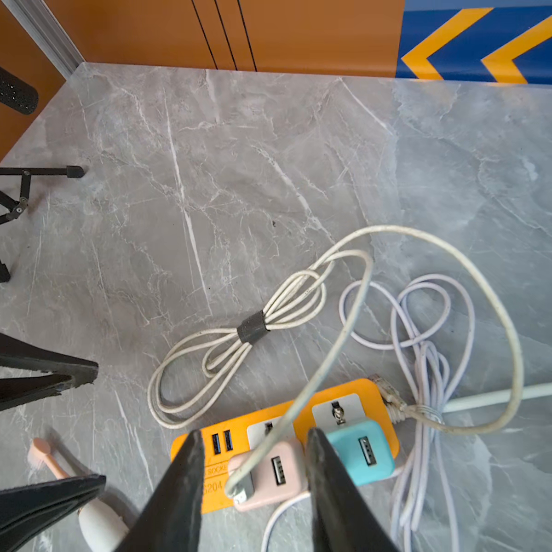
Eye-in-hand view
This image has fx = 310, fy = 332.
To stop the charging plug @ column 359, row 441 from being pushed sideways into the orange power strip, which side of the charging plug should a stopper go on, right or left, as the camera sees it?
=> left
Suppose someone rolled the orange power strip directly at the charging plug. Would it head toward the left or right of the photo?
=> right
